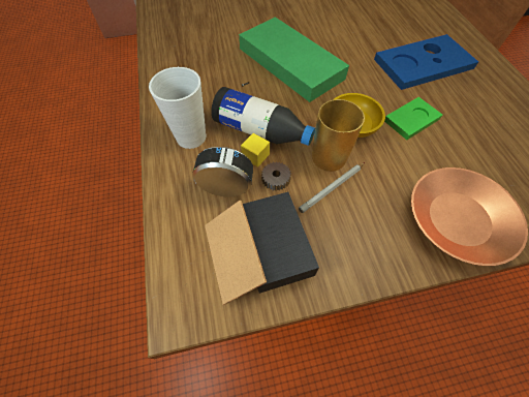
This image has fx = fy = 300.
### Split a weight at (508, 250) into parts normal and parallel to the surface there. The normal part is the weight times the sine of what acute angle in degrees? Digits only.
57

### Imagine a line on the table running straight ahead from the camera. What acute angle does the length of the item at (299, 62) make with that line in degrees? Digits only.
40

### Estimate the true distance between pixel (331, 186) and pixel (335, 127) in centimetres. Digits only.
9.9

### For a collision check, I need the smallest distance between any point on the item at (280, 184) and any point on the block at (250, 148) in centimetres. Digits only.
1.3

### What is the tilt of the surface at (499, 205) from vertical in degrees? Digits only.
57

